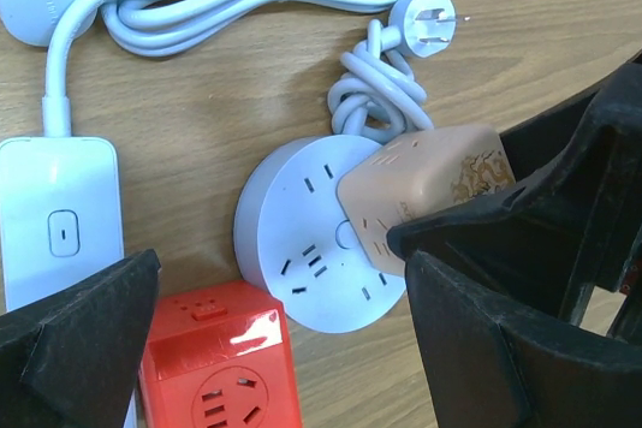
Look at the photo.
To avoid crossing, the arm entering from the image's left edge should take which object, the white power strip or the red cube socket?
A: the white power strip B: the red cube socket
A
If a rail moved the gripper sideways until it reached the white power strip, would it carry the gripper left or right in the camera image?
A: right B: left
B
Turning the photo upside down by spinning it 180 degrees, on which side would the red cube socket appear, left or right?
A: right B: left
A
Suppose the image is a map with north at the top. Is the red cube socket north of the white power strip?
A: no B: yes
A
